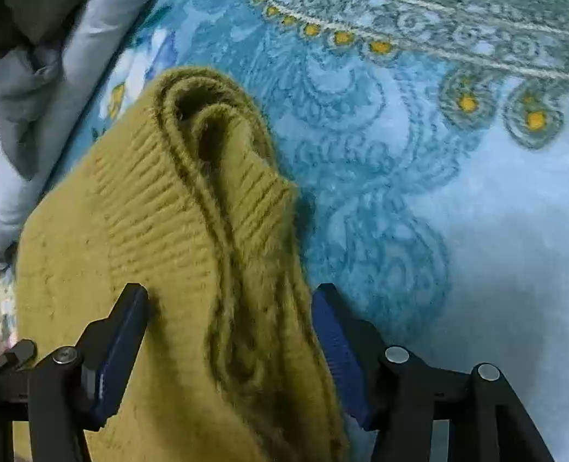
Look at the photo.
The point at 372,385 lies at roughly 0.07 metres from the camera.
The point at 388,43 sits 0.11 metres from the camera.
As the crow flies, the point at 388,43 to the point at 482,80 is 0.04 metres.
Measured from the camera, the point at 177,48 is 0.18 metres away.
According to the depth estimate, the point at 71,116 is 0.25 metres from the camera.
